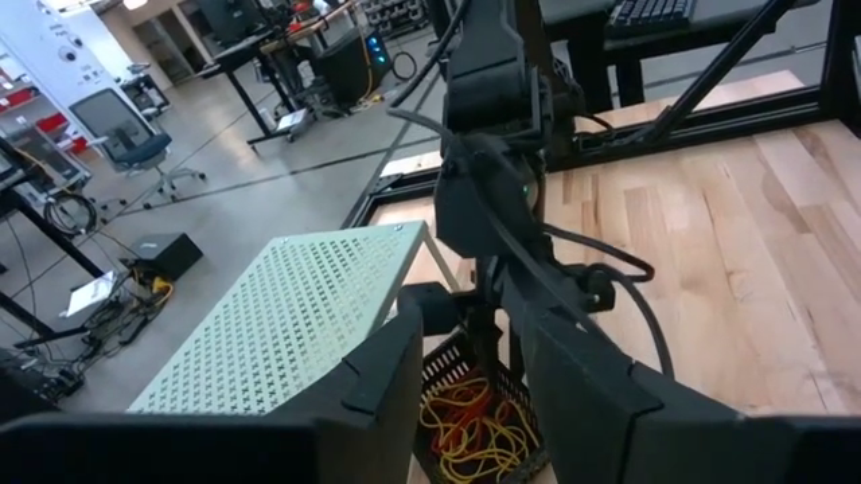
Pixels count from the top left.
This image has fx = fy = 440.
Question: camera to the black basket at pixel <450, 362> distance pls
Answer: The camera is 48.8 centimeters from the black basket.

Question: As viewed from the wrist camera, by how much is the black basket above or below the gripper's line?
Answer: A correction of 23.4 centimeters down.

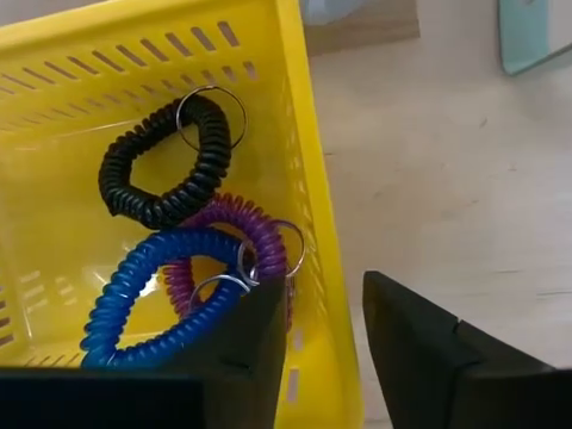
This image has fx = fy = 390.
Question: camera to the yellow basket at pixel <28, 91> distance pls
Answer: The camera is 11.9 centimeters from the yellow basket.

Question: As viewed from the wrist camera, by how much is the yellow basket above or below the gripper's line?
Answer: A correction of 5.2 centimeters up.

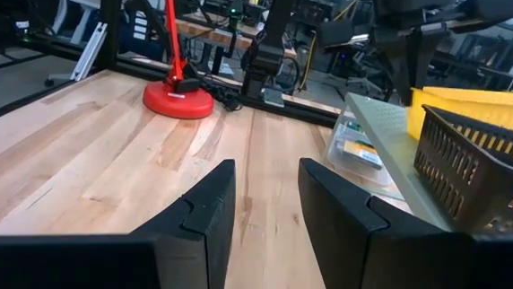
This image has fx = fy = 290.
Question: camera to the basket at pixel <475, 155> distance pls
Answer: The camera is 16.8 centimeters from the basket at pixel <475, 155>.

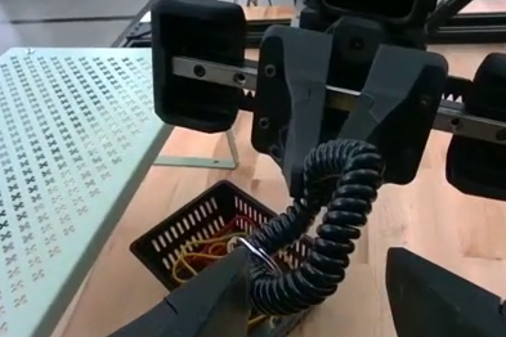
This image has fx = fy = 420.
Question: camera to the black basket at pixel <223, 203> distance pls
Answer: The camera is 42.8 centimeters from the black basket.

